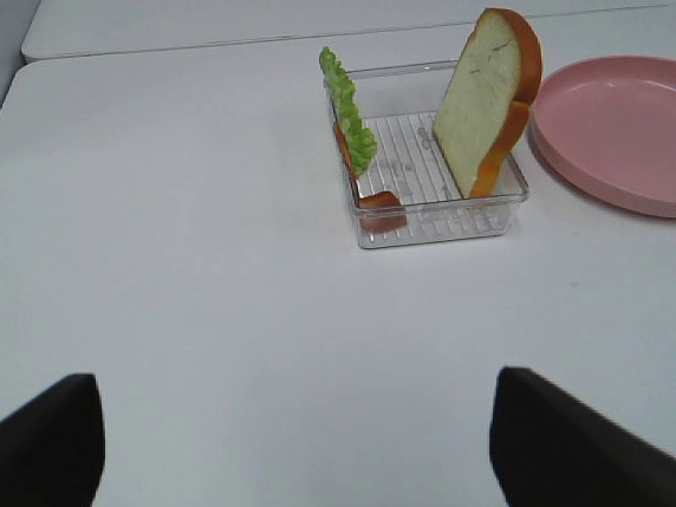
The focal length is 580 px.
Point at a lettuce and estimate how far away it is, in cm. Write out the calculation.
Pixel: (362, 144)
Edges: (331, 51), (367, 166)
Span in pixels = sqrt((367 - 331)^2 + (166 - 51)^2) = 121 px
Real span ≈ 10.4 cm
Distance = focal length * real span / span in pixels = 580 * 10.4 / 121 = 49.9 cm
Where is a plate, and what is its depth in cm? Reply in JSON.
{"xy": [603, 115], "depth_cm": 56.3}
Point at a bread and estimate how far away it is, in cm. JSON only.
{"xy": [482, 115], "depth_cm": 46.5}
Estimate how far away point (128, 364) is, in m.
0.41
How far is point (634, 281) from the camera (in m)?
0.44
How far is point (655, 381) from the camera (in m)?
0.39
